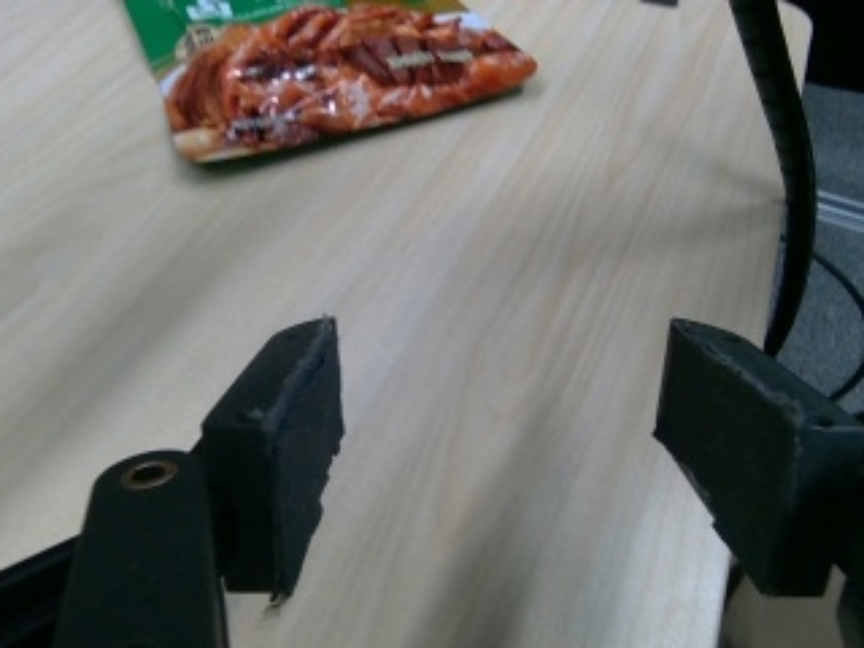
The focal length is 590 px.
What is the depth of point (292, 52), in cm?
26.6
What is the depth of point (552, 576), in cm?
14.8
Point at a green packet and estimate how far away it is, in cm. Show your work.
Location: (282, 74)
Endpoints: (157, 81), (522, 81)
Size in pixels = 522 − 157 = 365 px
Real size ≈ 16.7 cm
Distance from the camera = focal length × real size / size in pixels = 590 × 16.7 / 365 = 27.0 cm
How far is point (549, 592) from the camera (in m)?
0.15
